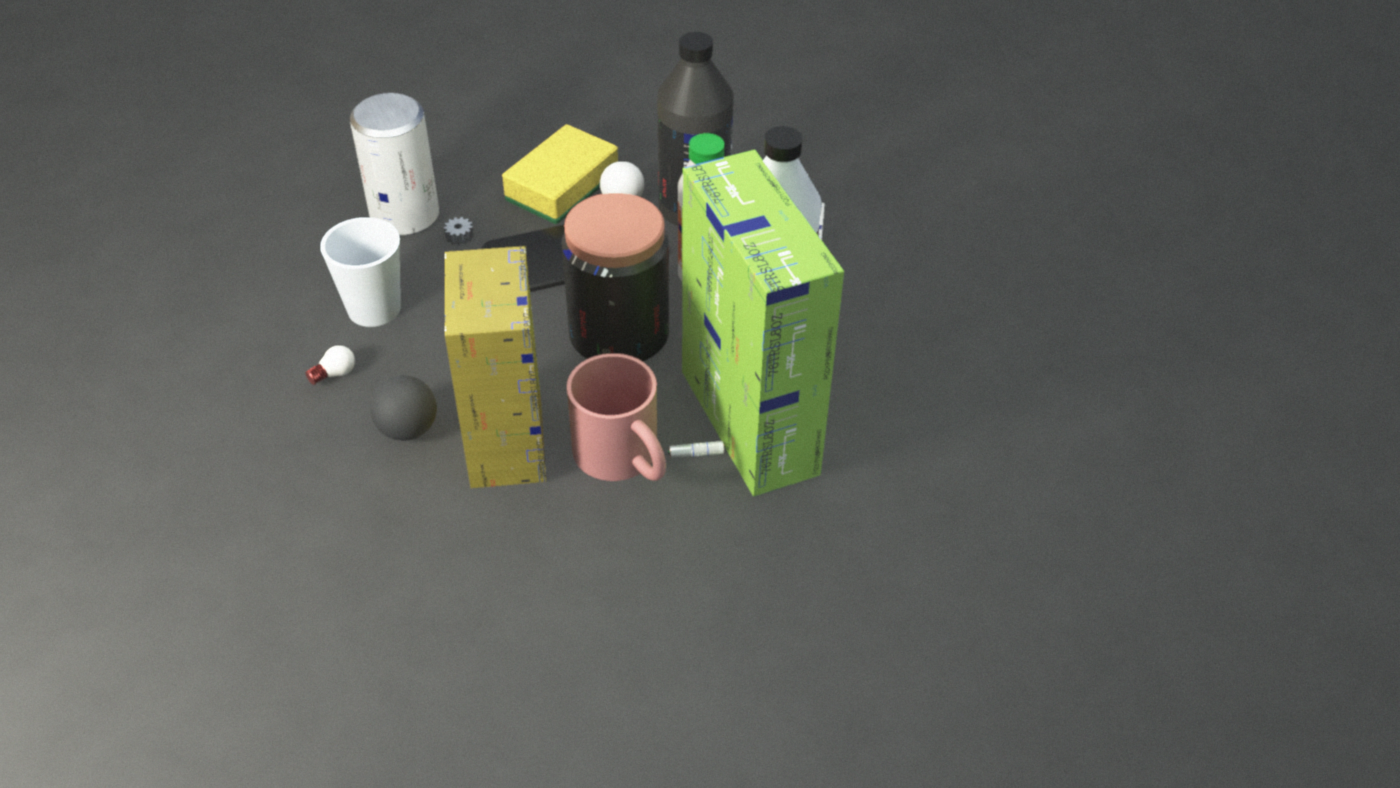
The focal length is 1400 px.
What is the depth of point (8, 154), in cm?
141.6
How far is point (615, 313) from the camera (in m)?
1.167
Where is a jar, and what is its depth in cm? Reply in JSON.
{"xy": [616, 276], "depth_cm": 113.7}
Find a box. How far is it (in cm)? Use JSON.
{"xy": [494, 365], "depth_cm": 102.7}
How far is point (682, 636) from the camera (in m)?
1.031
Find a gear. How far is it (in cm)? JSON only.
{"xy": [458, 231], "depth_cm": 132.3}
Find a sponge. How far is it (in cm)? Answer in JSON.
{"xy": [559, 173], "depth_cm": 135.3}
